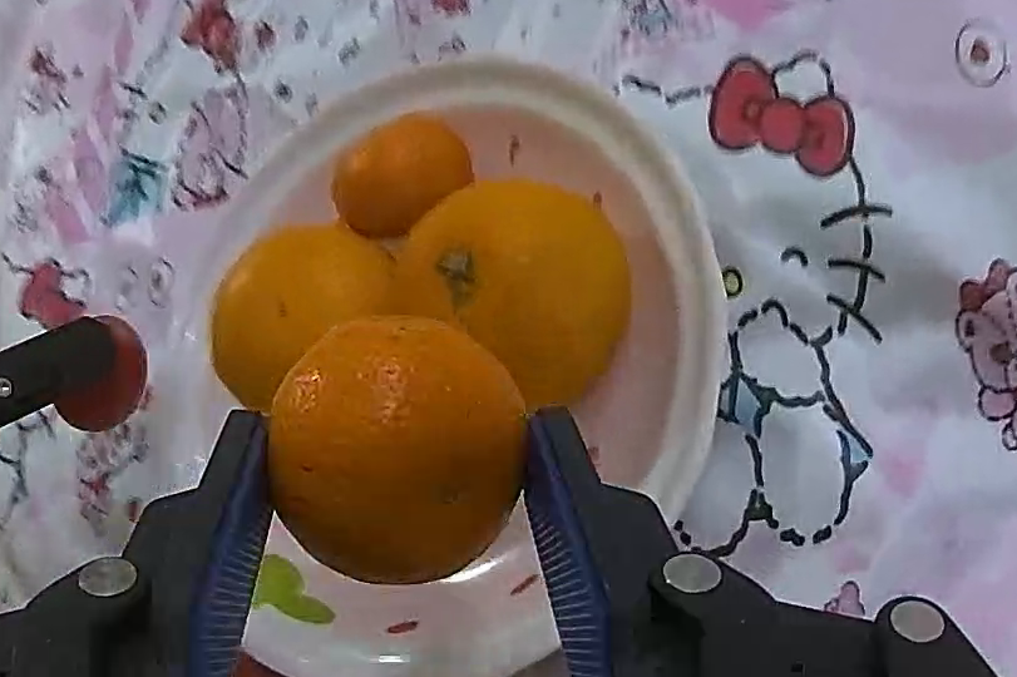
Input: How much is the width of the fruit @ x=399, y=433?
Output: 0.037 m
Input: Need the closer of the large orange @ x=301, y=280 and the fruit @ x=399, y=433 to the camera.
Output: the fruit
